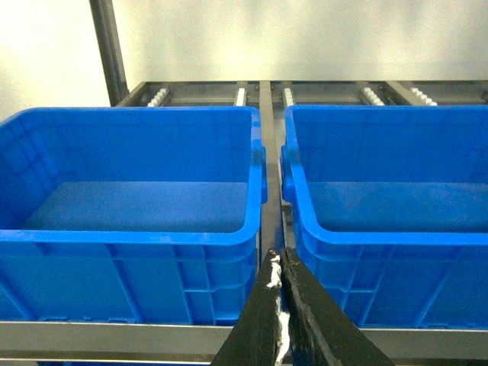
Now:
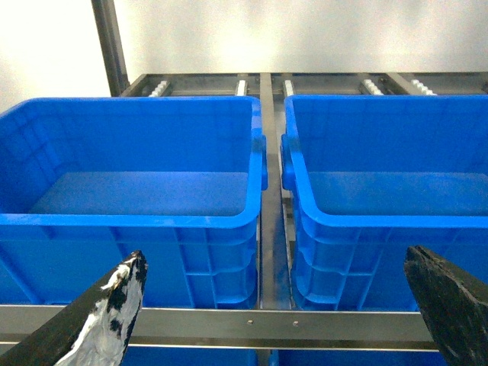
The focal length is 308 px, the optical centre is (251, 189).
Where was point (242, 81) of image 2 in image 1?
[242, 90]
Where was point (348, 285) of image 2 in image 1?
[350, 302]
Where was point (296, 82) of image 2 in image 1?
[296, 90]
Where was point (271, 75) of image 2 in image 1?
[271, 83]
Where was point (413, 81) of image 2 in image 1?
[413, 90]
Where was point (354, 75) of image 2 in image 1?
[353, 83]
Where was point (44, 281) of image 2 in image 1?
[39, 297]
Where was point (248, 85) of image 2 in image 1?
[247, 92]
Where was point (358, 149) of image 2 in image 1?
[359, 159]
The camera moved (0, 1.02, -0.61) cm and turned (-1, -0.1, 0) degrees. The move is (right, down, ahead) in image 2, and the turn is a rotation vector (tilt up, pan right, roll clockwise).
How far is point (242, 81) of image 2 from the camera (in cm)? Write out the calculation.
Same point in image 1: (242, 90)
Lens distortion: small
Without the rotation = (242, 90) rotated by (1, 0.1, 0) degrees = (242, 84)
Disparity in y = 84 - 81 = 3 px, too small to triangulate
Depth by eye ≈ 108.9 cm
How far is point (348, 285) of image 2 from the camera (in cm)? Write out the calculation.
Same point in image 1: (350, 302)
Lens distortion: small
Without the rotation = (350, 302) rotated by (1, 0.1, 0) degrees = (350, 296)
Disparity in y = 296 - 285 = 11 px
Pixels from centre = 296 - 189 = 107 px
Depth = (focal length · move down - pixels from centre · move ahead) / disparity = (308 · 1.02 - 107 · (-0.61)) / 11 = (314.16 - (-65.27)) / 11 = 379.43 / 11 = 34.5 cm
